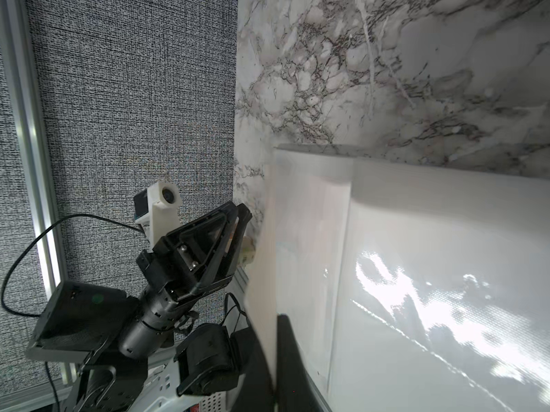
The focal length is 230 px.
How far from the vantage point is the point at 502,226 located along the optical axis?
0.124 m

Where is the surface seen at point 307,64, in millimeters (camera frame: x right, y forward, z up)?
(44, 302, 176)

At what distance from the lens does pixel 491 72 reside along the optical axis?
0.136 metres

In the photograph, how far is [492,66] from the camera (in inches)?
5.33

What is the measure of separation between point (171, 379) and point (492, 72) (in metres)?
0.485

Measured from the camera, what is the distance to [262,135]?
0.442m

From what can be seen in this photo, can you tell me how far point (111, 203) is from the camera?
0.545 meters

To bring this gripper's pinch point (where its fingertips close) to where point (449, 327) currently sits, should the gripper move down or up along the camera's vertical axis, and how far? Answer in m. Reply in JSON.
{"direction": "down", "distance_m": 0.025}

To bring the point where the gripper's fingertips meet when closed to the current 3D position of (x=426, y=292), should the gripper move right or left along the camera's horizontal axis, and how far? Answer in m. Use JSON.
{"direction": "right", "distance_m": 0.103}

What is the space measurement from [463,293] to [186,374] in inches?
14.96

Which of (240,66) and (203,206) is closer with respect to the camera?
(240,66)

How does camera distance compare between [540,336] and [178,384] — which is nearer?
[540,336]

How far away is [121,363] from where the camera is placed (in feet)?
0.854

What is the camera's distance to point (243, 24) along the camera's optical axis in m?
0.491

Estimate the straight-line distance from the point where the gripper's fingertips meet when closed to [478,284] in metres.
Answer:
0.124

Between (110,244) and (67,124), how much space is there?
26.3 cm

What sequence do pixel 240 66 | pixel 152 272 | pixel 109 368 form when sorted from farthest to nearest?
pixel 240 66
pixel 109 368
pixel 152 272

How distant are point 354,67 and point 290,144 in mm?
142

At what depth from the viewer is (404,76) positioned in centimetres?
18.5

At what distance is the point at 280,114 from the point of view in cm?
37.6

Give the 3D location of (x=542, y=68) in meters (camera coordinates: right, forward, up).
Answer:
(0.141, 0.117, 0.067)

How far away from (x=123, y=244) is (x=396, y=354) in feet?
2.013

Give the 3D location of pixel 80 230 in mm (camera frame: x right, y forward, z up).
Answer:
(-442, 531, -51)

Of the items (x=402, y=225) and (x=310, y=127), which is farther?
(x=310, y=127)

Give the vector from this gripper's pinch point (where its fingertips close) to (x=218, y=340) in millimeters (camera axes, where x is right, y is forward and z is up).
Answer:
(-92, 280, -152)

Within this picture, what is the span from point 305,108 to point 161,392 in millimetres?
443

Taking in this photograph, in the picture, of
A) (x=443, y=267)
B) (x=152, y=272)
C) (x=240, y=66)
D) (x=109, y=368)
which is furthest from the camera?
(x=240, y=66)
